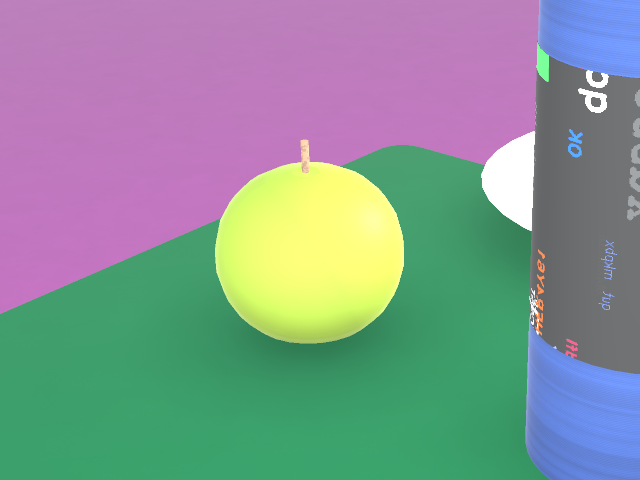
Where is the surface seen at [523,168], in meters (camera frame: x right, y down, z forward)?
(0.079, -0.028, 0.512)

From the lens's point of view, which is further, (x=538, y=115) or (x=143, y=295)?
(x=143, y=295)

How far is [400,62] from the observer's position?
10.219 feet

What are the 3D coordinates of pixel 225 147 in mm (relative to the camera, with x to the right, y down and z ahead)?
(-190, -186, 2638)

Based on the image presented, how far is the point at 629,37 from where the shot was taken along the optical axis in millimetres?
289

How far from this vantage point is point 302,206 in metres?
0.395

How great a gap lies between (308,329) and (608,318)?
0.366ft

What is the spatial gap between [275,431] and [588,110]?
0.136 metres

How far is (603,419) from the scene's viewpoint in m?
0.330

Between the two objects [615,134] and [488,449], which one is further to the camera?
[488,449]

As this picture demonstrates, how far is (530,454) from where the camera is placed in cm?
36.0

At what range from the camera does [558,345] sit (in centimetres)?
33.2

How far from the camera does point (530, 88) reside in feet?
9.521

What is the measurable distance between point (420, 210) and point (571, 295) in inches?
7.75

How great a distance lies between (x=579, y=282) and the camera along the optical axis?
320mm

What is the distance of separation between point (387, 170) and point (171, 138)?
217.4 cm

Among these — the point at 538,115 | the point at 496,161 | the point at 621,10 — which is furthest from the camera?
the point at 496,161

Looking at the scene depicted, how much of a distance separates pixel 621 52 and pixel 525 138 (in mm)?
237

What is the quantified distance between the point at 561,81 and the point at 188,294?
192mm

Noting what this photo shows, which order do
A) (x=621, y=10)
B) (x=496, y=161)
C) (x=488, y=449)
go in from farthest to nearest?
(x=496, y=161) → (x=488, y=449) → (x=621, y=10)

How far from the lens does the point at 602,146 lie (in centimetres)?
30.2

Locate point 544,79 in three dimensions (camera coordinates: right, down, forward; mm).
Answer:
(54, -38, 314)

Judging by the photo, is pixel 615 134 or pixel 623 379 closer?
pixel 615 134
